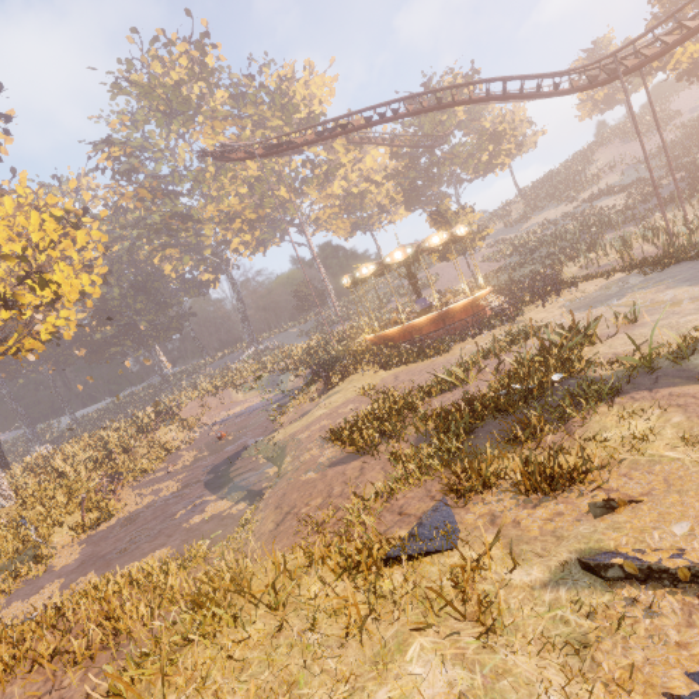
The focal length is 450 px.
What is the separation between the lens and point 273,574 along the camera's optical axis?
17.7ft

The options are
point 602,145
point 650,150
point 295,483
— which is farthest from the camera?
point 602,145

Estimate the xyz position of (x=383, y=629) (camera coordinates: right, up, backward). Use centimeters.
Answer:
(31, -265, -411)

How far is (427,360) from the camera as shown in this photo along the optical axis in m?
18.6

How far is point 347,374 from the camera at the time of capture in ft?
69.0

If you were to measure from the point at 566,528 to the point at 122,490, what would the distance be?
19861 millimetres

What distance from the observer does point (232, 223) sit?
58940mm

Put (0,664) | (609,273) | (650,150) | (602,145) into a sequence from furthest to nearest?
(602,145)
(650,150)
(609,273)
(0,664)

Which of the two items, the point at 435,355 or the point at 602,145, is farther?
the point at 602,145

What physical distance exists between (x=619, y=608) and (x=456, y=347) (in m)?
15.6

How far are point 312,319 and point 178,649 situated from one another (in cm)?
6756

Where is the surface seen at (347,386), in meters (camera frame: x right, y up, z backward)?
(-0.15, -1.68, -19.63)

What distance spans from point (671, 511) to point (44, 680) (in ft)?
25.5

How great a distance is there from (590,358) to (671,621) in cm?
699

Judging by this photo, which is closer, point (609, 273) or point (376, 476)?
point (376, 476)

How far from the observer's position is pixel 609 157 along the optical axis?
59.1m

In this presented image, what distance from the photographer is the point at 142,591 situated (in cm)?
683

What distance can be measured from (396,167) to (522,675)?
62810 millimetres

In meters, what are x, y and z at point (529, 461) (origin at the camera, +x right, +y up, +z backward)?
(2.26, -1.43, -5.73)

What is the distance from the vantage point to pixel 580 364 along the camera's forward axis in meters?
9.67

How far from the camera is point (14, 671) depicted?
18.3ft

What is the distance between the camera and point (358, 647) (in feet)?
13.1

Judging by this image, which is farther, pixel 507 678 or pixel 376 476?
pixel 376 476
